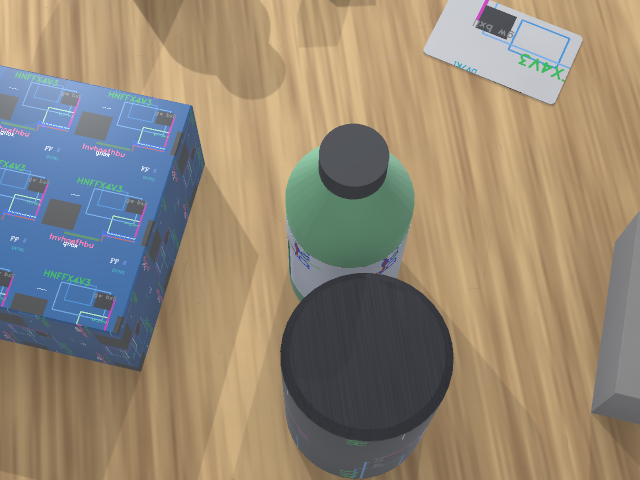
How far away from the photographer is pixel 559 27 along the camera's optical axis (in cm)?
60.5

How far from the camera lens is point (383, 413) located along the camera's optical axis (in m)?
0.402

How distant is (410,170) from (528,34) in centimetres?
12.1

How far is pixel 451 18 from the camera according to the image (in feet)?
1.990

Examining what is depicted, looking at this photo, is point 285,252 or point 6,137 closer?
point 6,137

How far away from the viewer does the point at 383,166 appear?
411mm

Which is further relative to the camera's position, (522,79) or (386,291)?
(522,79)

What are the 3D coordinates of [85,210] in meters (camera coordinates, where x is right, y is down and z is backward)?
(-0.116, -0.015, -0.480)

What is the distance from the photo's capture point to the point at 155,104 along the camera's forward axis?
0.503m

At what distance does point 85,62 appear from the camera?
592mm

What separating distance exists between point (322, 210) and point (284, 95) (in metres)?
0.172

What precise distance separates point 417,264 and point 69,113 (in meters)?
0.204

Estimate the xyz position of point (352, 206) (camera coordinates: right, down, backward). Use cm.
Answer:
(1.4, -1.5, -42.5)

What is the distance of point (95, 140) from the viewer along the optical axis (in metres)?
0.495

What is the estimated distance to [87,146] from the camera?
1.620 ft

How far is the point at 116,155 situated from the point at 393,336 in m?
0.176

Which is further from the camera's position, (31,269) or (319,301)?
(31,269)
